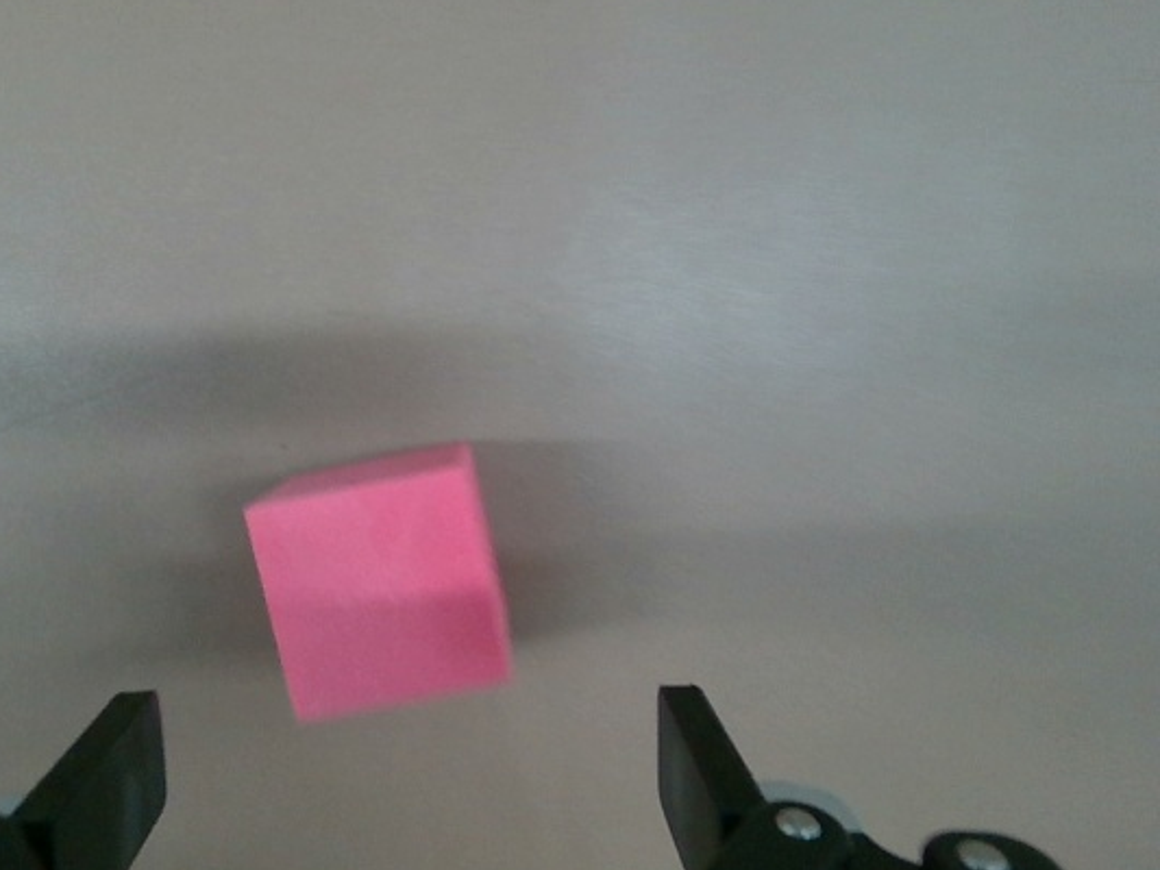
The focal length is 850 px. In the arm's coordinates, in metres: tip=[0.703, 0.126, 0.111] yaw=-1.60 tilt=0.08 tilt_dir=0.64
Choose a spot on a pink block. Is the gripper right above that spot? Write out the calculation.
Pink block: at (373, 551)
Spot straight below the gripper: (435, 614)
Offset right in the image ≈ -0.015 m
Offset up in the image ≈ 0.017 m
Image right, in the arm's axes = (cos(yaw), sin(yaw)) = (cos(-1.60), sin(-1.60)) = (-0.029, -1.000)
Image up, in the arm's axes = (-sin(yaw), cos(yaw)) = (1.000, -0.029)
Move = offset right × image right + offset up × image up = -0.015 × (-0.029, -1.000) + 0.017 × (1.000, -0.029) = (0.017, 0.015) m
Target = tip + move = (0.703, 0.126) + (0.017, 0.015) = (0.720, 0.141) m
Distance to move = √(0.017² + 0.015²) = 0.023 m
Lined up (within 0.02 m)? 0.023 ≥ 0.02, so no
